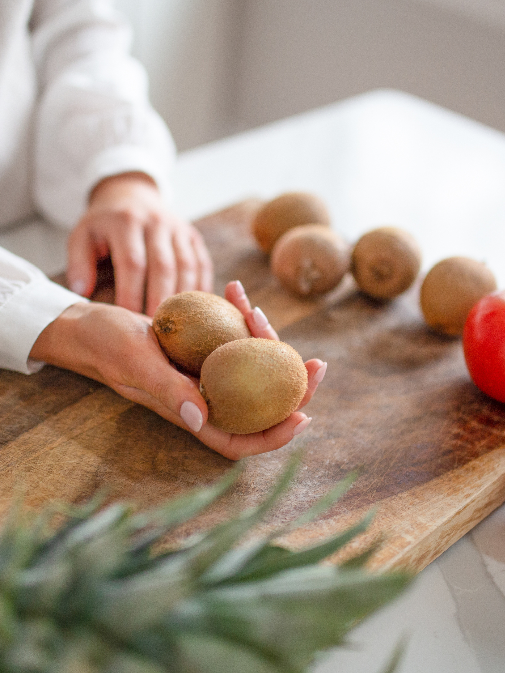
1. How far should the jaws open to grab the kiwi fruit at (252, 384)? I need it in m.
0.053 m
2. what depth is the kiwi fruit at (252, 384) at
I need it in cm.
55.1 cm
